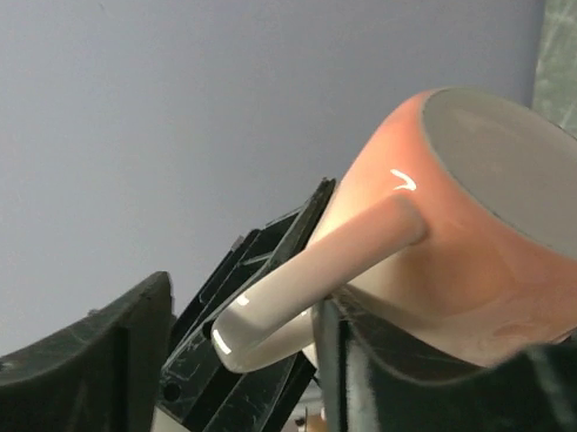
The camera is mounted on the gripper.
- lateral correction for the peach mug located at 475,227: right
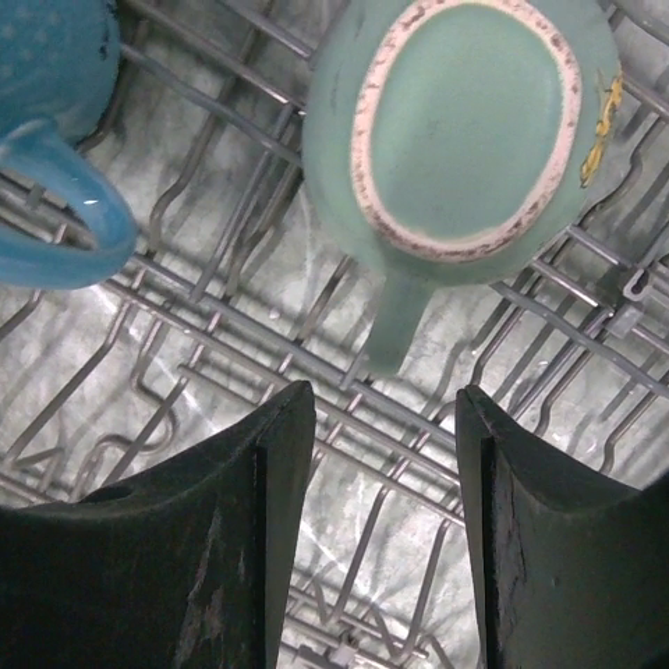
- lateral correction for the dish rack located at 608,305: right
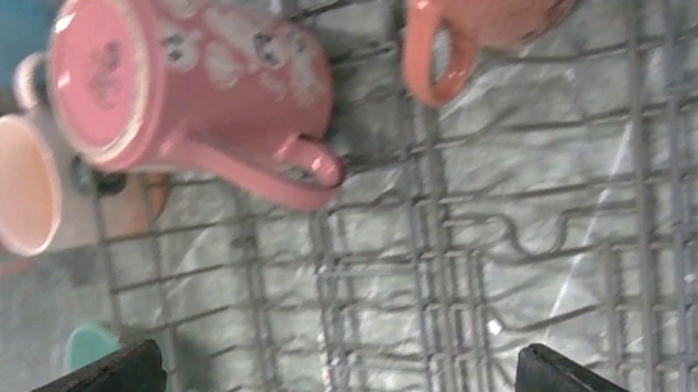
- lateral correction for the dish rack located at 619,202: right
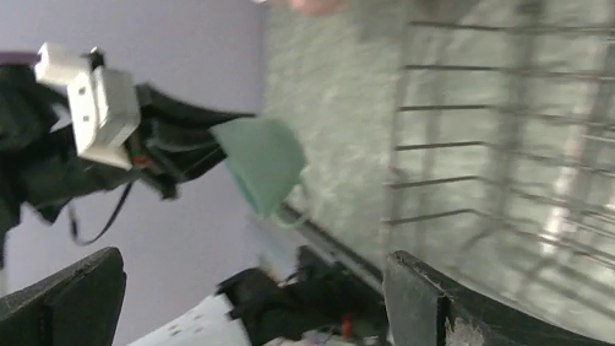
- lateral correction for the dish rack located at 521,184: right
